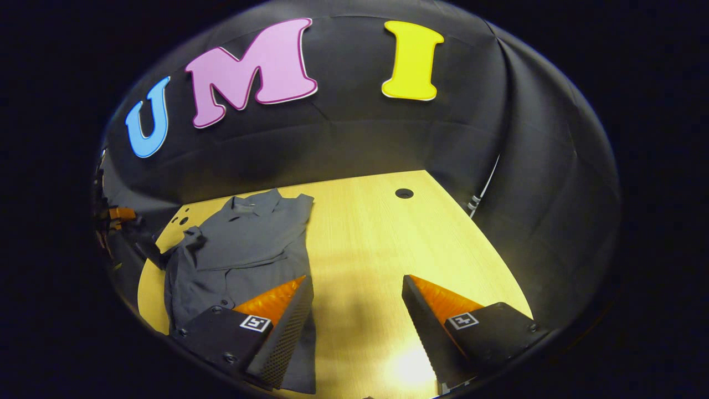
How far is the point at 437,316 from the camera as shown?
74 millimetres

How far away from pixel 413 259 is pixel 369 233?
114 mm

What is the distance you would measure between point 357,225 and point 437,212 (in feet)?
0.677

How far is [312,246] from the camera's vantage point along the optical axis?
14.15 inches

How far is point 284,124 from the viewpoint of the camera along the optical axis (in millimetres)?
389

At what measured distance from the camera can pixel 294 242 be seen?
0.362 metres

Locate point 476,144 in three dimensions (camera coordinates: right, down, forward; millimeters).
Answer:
(438, -244, 503)

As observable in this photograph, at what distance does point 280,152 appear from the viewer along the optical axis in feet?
1.505

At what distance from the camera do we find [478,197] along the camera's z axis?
66.2cm

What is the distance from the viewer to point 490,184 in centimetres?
57.6

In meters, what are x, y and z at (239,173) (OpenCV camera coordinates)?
(-0.380, -0.112, 0.482)

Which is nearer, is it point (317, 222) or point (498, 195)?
point (317, 222)

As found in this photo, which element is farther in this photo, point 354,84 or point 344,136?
point 344,136

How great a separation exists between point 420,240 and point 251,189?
561mm

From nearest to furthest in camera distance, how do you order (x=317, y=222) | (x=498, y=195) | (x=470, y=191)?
(x=317, y=222)
(x=498, y=195)
(x=470, y=191)

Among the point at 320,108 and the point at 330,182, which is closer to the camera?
the point at 320,108

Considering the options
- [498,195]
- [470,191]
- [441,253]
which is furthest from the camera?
[470,191]

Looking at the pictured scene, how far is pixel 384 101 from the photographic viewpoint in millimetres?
385

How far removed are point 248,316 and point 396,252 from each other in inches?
11.97

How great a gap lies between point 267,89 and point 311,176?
1.110 feet

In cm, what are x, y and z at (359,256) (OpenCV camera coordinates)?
(0.8, 11.7, 33.1)

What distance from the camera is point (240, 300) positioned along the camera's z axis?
0.770ft

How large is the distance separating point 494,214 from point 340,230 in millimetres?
601
